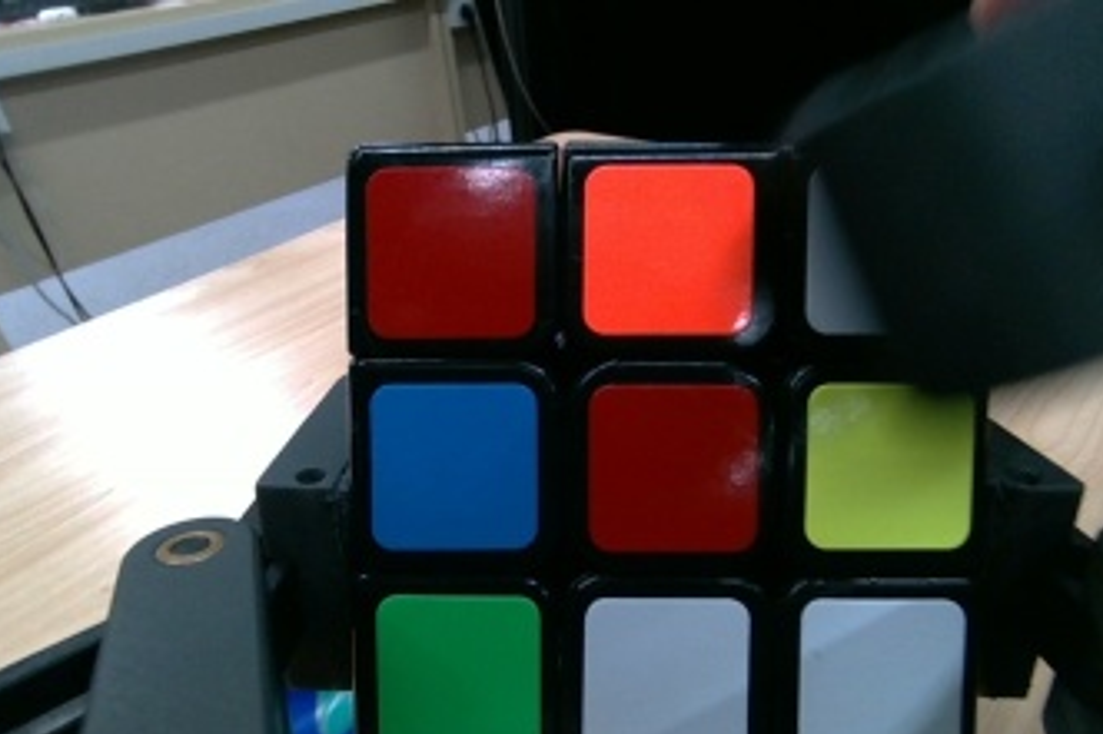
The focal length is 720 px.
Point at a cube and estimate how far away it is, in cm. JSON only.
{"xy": [666, 483], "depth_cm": 6.7}
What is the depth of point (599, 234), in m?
0.061
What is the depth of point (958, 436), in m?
0.065
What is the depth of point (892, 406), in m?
0.064
